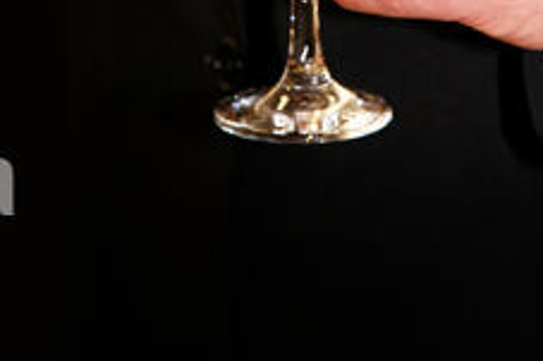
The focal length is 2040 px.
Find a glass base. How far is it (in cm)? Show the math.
Location: (302, 113)
Edges: (216, 113), (391, 113)
Size in pixels = 391 - 216 = 175 px
Physical size: about 6.2 cm
Depth = focal length * physical size / size in pixels = 2040 * 6.2 / 175 = 72.3 cm
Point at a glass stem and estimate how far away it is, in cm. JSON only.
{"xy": [304, 29], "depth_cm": 74.0}
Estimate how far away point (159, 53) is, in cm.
91.0
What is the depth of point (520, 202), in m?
0.834
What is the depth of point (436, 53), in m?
0.819
